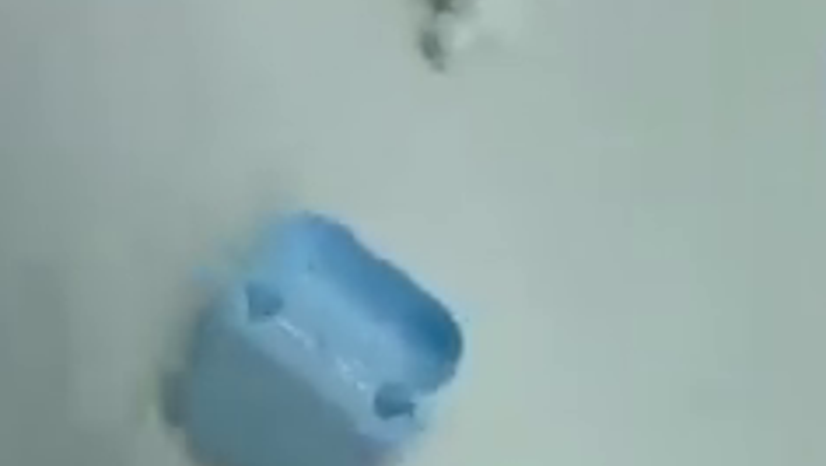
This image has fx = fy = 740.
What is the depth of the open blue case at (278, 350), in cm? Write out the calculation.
True size ~ 4.6 cm
Edge pixels: (207, 296), (402, 445)
Size in the image = sqrt((402 - 207)**2 + (445 - 296)**2) = 245 px
Depth = focal length * true size / size in the image = 740 * 4.6 / 245 = 13.9 cm
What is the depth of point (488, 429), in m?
0.164
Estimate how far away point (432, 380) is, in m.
0.149
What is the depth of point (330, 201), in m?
0.171
